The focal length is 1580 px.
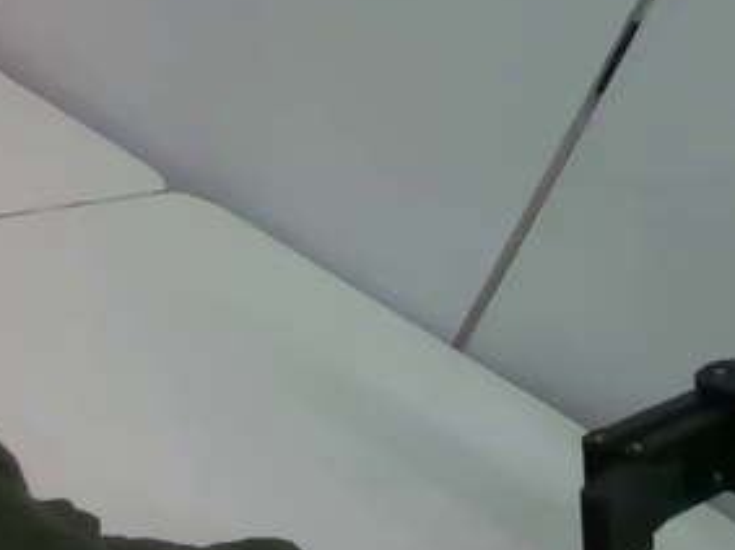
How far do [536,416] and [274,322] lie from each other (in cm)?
14.3

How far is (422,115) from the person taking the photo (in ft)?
2.603

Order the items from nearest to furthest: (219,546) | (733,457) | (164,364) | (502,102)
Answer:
(733,457)
(219,546)
(164,364)
(502,102)

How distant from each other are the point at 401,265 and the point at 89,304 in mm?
206

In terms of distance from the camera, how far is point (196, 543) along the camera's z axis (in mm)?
521

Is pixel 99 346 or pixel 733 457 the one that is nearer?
pixel 733 457

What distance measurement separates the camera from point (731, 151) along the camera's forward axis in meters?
0.745

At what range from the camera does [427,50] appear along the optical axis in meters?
0.787

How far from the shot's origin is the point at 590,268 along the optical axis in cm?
77.7

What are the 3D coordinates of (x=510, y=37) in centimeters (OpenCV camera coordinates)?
(7.0, -11.7, 77.2)

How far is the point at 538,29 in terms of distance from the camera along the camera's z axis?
0.767 meters

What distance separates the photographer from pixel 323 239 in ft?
2.697

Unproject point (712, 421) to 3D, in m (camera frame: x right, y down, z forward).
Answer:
(0.080, 0.034, 0.362)

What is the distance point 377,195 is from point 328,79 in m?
0.065

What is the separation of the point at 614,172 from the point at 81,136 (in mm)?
277

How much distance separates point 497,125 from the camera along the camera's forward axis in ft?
2.564

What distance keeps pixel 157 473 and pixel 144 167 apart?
1.041 feet

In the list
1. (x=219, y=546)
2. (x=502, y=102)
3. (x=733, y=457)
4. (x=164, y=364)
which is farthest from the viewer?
(x=502, y=102)

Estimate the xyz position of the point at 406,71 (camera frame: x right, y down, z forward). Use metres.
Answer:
(0.019, -0.103, 0.793)

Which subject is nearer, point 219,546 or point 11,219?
point 219,546

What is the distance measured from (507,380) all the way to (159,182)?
20.5 cm

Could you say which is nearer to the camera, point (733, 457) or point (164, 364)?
point (733, 457)

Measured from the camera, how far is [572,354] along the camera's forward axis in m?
0.787
